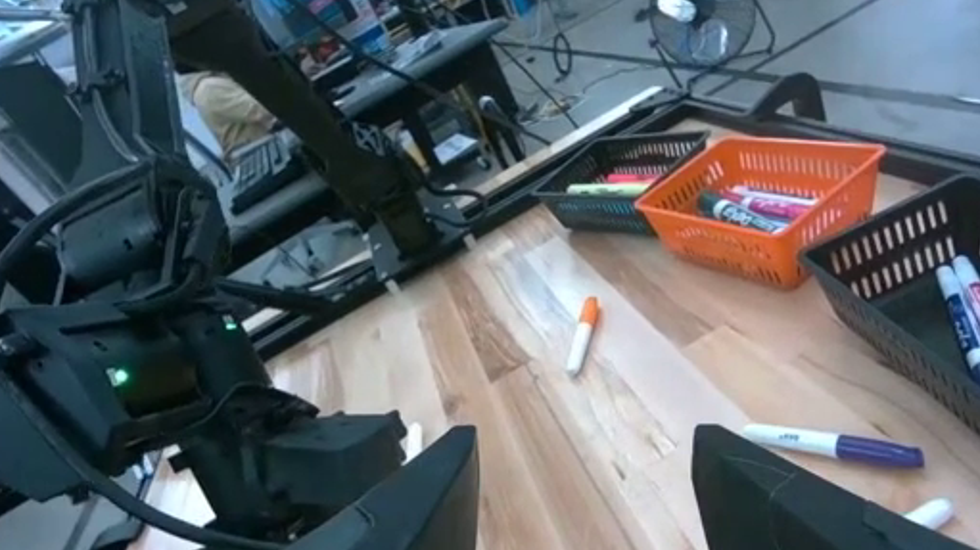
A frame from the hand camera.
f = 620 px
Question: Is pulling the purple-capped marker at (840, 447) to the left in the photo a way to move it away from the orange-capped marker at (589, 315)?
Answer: No

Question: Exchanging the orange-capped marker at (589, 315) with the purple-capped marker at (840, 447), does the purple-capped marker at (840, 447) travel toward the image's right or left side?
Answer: Left

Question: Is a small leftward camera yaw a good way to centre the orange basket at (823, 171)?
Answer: No

